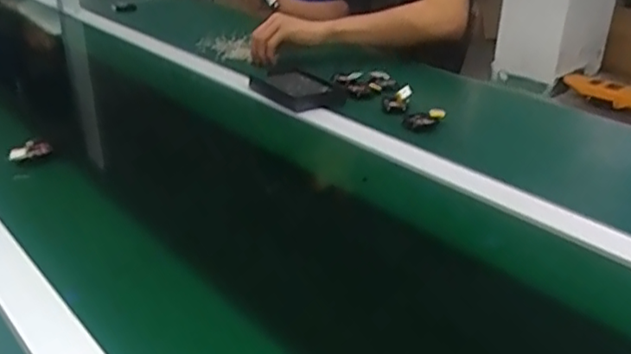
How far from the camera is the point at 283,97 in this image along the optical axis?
88.4 centimetres

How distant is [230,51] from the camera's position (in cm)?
109.4

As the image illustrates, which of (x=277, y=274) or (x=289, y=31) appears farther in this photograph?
(x=289, y=31)

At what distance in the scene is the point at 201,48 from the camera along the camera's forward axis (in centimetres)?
113.5

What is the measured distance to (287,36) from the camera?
102.1 centimetres

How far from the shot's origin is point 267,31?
101.0 centimetres

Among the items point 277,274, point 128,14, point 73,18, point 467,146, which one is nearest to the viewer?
point 277,274

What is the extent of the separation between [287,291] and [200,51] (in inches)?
21.40

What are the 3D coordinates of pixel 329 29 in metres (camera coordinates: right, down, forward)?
(0.024, -0.246, 1.039)

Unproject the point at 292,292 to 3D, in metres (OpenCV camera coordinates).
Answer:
(-0.028, 0.140, 0.755)

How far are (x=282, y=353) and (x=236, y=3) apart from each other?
846 millimetres

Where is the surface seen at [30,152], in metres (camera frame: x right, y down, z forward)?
(-0.324, -0.028, 0.709)

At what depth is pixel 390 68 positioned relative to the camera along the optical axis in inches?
46.24

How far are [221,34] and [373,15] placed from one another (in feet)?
1.012

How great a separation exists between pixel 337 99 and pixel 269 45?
20.0cm

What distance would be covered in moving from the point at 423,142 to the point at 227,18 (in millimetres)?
564

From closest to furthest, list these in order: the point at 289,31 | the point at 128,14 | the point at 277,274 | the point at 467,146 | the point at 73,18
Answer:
1. the point at 277,274
2. the point at 467,146
3. the point at 289,31
4. the point at 73,18
5. the point at 128,14

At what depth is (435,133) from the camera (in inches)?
32.23

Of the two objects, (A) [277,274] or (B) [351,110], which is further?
(B) [351,110]

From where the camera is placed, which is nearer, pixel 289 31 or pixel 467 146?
pixel 467 146

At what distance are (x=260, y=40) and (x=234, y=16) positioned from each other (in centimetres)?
22.8

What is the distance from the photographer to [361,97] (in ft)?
2.977

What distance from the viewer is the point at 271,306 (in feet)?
2.518
